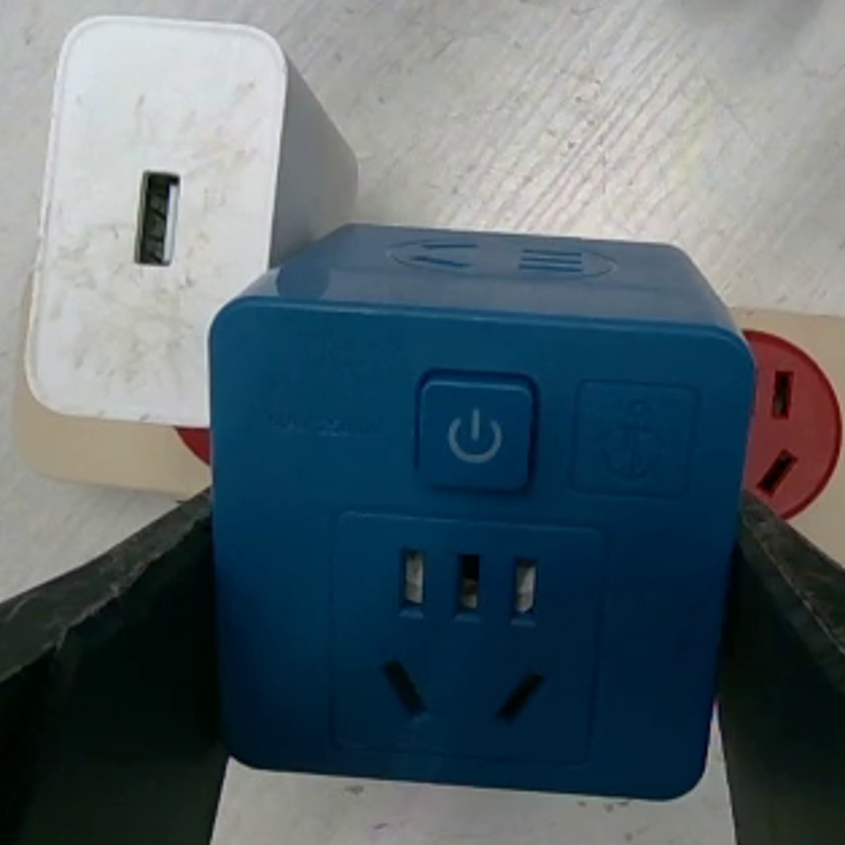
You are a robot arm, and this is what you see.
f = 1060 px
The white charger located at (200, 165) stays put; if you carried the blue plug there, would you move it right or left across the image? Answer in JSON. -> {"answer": "left"}
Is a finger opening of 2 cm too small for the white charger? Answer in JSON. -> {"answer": true}
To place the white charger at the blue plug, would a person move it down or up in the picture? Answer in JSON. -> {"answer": "down"}
